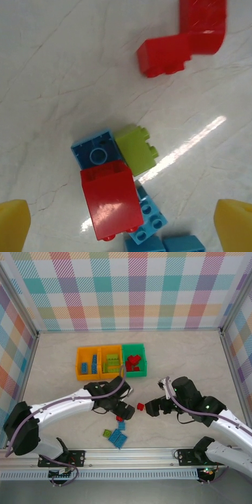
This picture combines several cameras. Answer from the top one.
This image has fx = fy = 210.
In the left-right direction, the red brick @ <111, 200> is displaced from the claw by 0.2 inches left.
The sideways correction needed to align the end effector with the lime brick @ <135, 148> is 0.4 inches right.
To be in line with the blue brick @ <95, 153>, the fingertips should slide 0.8 inches left.
